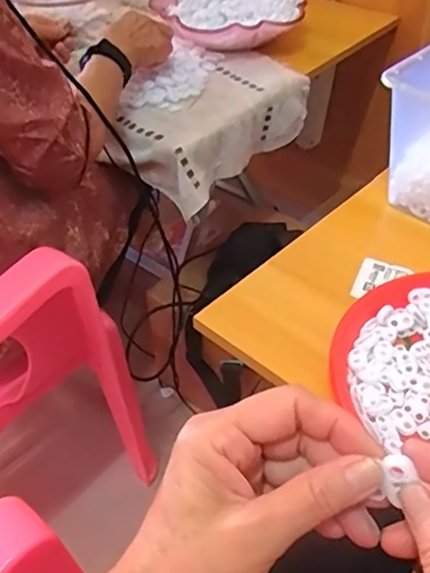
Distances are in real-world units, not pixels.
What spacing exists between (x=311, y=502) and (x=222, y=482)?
0.118ft

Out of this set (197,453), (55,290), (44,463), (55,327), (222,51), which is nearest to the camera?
(197,453)

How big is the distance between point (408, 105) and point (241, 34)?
364mm

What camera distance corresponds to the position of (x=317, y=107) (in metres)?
1.137

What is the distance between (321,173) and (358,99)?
17.7cm

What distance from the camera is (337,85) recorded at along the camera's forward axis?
113.3cm

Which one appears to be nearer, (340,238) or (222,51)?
(340,238)

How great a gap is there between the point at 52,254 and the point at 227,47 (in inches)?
17.68

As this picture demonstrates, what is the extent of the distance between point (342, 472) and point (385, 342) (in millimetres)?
258

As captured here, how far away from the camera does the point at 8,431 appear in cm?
100.0

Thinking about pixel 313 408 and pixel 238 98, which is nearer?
pixel 313 408

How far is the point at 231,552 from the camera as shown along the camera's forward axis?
218mm

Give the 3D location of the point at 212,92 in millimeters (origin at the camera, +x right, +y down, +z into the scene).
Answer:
(-4, -268, 806)

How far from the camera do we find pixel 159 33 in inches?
31.30

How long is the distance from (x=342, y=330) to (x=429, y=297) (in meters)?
0.090

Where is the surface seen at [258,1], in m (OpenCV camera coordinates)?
(0.065, -0.423, 0.869)

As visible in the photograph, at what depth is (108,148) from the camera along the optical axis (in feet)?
2.400

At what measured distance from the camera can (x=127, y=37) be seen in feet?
2.455

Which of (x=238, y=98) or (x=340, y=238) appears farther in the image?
(x=238, y=98)

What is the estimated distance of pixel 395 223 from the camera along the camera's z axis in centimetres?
64.0

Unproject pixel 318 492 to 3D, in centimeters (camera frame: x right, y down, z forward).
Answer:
(4.1, 8.3, 23.0)

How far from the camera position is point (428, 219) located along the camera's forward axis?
597mm

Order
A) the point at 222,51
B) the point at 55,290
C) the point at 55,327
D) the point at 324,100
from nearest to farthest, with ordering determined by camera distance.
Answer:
1. the point at 55,290
2. the point at 55,327
3. the point at 222,51
4. the point at 324,100
